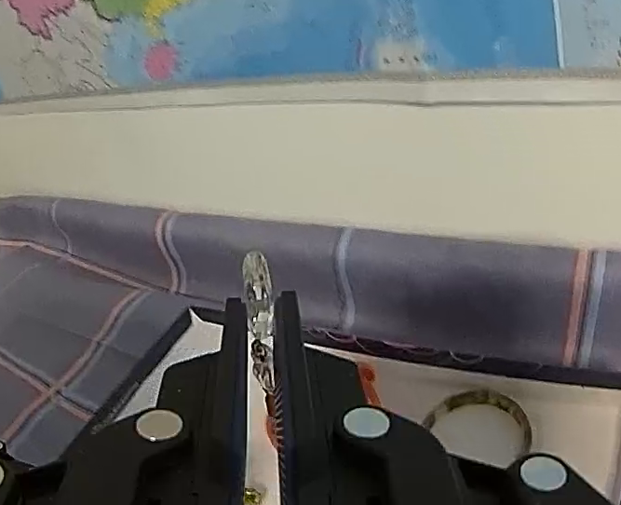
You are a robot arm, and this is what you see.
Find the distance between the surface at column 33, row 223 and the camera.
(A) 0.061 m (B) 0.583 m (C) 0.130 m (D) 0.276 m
B
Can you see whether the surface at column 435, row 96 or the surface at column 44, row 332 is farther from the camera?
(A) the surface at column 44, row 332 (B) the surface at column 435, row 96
A
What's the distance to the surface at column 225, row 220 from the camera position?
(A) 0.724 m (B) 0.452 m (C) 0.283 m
B
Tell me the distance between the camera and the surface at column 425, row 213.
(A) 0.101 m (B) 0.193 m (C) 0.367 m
C
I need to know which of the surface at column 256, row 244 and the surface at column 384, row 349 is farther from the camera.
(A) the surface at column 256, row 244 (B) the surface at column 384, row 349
A
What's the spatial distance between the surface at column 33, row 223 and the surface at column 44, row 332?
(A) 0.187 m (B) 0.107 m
A
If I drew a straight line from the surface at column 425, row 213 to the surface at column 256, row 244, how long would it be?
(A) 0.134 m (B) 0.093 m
A
